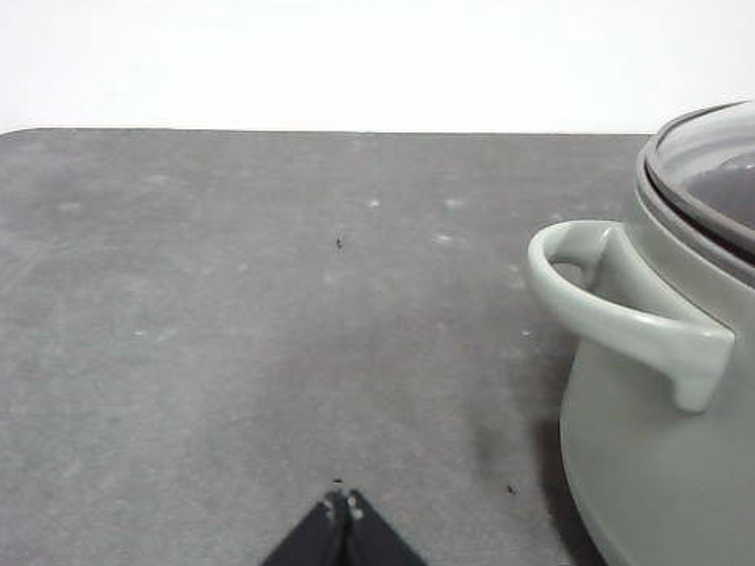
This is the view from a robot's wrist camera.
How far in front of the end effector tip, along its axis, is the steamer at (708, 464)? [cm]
6 cm along the approach axis.
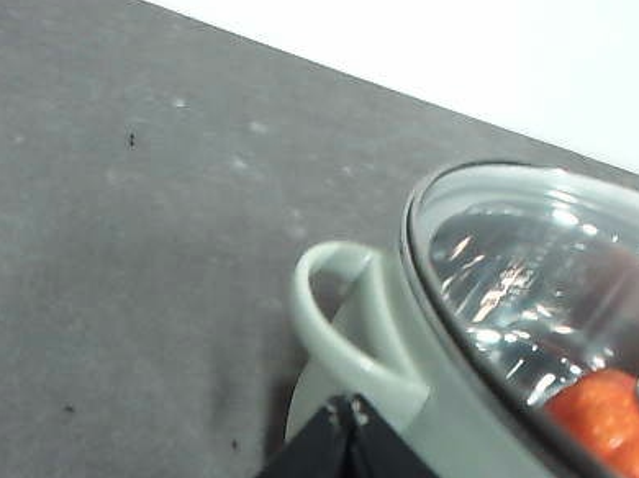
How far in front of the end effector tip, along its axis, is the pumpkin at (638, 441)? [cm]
13 cm along the approach axis.
